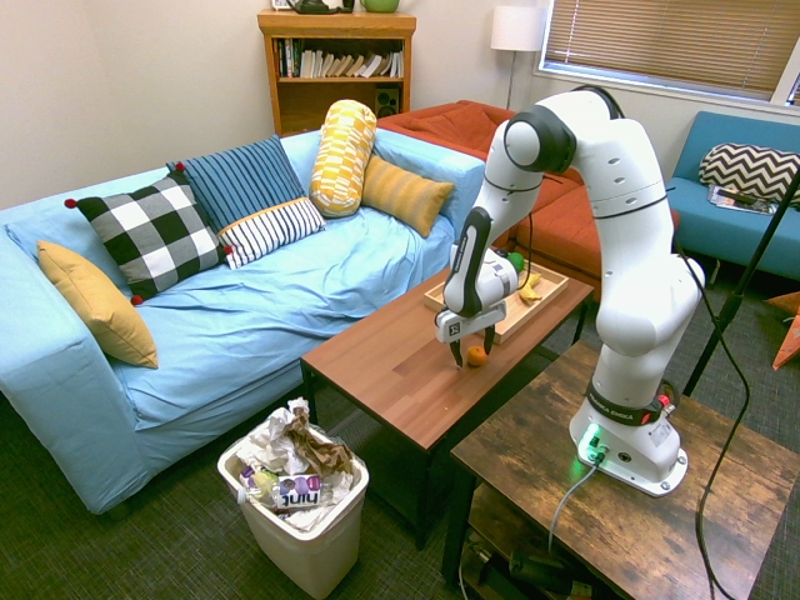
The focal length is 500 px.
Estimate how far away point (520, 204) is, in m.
0.950
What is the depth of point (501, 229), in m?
0.972
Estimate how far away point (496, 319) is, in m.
1.287
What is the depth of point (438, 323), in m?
1.220
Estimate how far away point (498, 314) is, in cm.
128.3
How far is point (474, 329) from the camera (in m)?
1.264
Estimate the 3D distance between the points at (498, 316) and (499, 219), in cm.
38.8
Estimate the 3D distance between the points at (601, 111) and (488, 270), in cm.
39.3
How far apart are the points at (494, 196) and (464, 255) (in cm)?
13.5
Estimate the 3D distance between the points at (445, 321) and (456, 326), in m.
0.040
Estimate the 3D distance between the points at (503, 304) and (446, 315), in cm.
15.8
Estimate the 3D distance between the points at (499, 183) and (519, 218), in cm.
8.4
